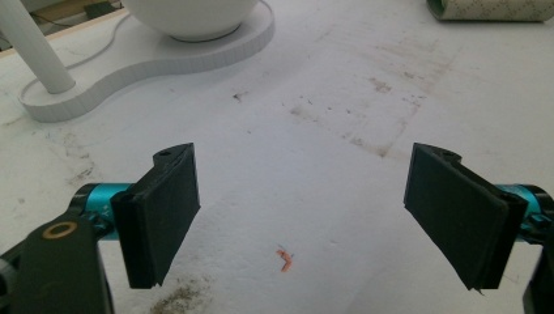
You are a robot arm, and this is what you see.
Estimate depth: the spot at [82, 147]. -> 20.0 cm.
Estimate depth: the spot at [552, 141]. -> 18.6 cm.
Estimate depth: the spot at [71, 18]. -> 193.8 cm.
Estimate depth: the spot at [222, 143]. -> 19.6 cm.
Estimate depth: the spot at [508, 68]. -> 24.6 cm.
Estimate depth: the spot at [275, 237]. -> 14.8 cm.
